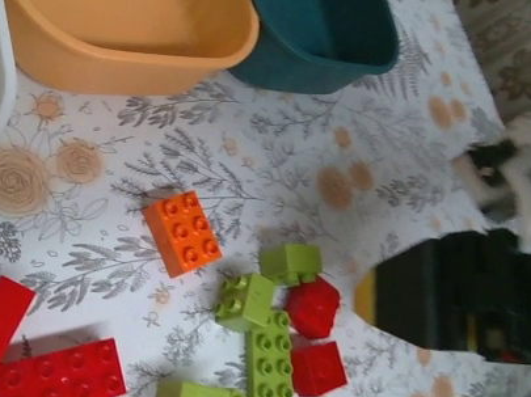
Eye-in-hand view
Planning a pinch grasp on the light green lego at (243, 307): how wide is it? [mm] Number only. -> 35
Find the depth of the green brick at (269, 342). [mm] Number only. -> 342
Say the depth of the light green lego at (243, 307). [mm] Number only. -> 315
